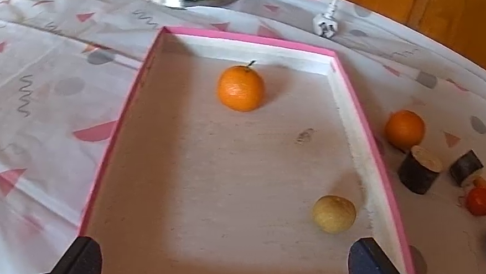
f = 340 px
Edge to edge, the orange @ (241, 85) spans 4 centimeters.
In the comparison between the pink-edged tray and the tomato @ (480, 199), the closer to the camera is the pink-edged tray.
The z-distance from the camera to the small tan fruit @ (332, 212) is 20 centimeters.
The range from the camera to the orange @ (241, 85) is 27 centimeters.
